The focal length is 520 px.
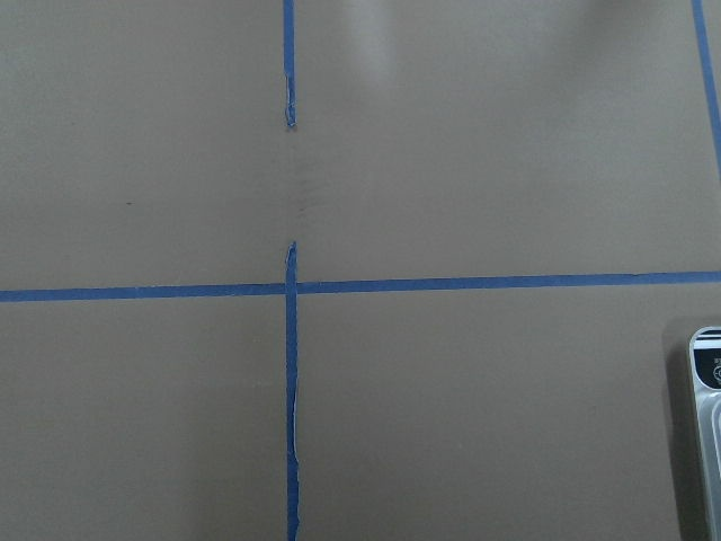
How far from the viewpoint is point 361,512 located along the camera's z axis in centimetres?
42.9

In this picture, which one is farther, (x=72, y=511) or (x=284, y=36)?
(x=284, y=36)

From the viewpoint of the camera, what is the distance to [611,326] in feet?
1.498

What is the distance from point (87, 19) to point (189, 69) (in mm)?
113

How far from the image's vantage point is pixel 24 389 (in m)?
0.441

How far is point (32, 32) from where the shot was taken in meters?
0.494

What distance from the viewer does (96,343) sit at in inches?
17.65

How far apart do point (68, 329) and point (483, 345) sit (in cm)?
35.8

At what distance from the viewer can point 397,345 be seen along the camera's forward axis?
45.2 cm

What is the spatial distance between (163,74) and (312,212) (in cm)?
19.3

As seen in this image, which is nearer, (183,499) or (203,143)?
(183,499)

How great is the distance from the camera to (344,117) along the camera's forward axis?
1.589ft

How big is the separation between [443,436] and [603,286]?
0.193m

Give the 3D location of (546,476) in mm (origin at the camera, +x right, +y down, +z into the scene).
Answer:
(155, 169, 436)

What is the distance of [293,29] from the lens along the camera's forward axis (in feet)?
1.633

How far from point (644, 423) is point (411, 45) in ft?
1.302

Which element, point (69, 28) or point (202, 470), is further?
point (69, 28)

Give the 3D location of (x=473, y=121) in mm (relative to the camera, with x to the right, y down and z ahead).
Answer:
(104, -141, 485)

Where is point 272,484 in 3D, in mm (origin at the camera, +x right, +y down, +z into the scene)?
(-73, 173, 432)

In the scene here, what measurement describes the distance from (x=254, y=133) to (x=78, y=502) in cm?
34.7

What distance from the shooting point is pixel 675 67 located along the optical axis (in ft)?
1.626
